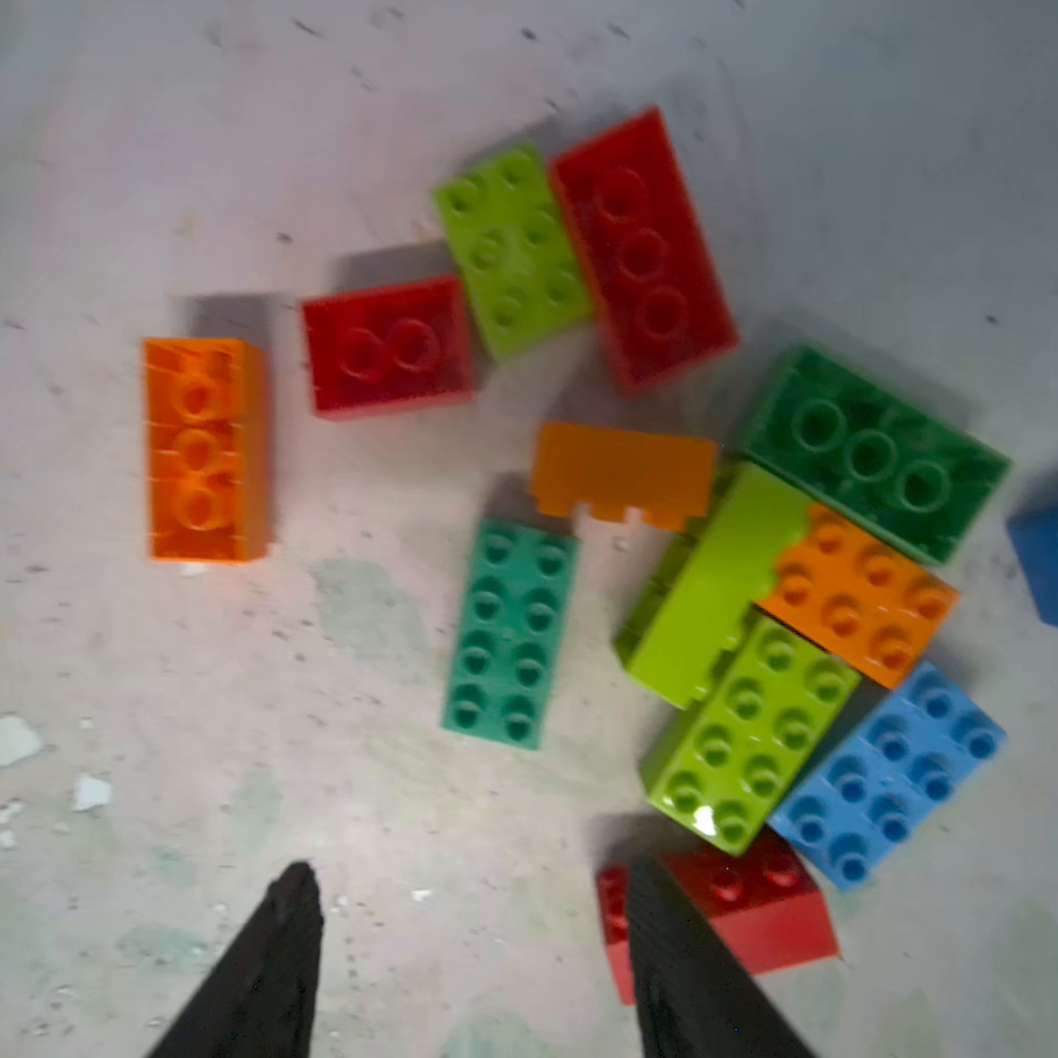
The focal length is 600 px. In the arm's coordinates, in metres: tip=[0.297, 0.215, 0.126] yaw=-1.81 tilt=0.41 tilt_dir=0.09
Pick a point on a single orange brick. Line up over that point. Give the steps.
Single orange brick: pixel (205, 449)
Spot straight below the gripper: (504, 687)
Offset right in the picture ≈ -0.099 m
Offset up in the picture ≈ 0.069 m
Picture right, in the arm's axes = (cos(yaw), sin(yaw)) = (cos(-1.81), sin(-1.81)) = (-0.237, -0.972)
Picture up, in the arm's axes = (-sin(yaw), cos(yaw)) = (0.972, -0.237)
Move = offset right × picture right + offset up × picture up = -0.099 × (-0.237, -0.972) + 0.069 × (0.972, -0.237) = (0.091, 0.080) m
Goal = tip + move = (0.297, 0.215) + (0.091, 0.080) = (0.388, 0.295) m
Length of the move = √(0.091² + 0.080²) = 0.121 m
Lined up already (within 0.02 m)? 0.121 ≥ 0.02, so no
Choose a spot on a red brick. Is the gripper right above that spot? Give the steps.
Red brick: pixel (752, 904)
Spot straight below the gripper: (504, 687)
Offset right in the picture ≈ 0.073 m
Offset up in the picture ≈ -0.055 m
Picture right, in the arm's axes = (cos(yaw), sin(yaw)) = (cos(-1.81), sin(-1.81)) = (-0.237, -0.972)
Picture up, in the arm's axes = (-sin(yaw), cos(yaw)) = (0.972, -0.237)
Move = offset right × picture right + offset up × picture up = 0.073 × (-0.237, -0.972) + (-0.055) × (0.972, -0.237) = (-0.071, -0.058) m
Goal = tip + move = (0.297, 0.215) + (-0.071, -0.058) = (0.226, 0.157) m
Length of the move = √((-0.071)² + (-0.058)²) = 0.092 m
Lined up (within 0.02 m)? 0.092 ≥ 0.02, so no
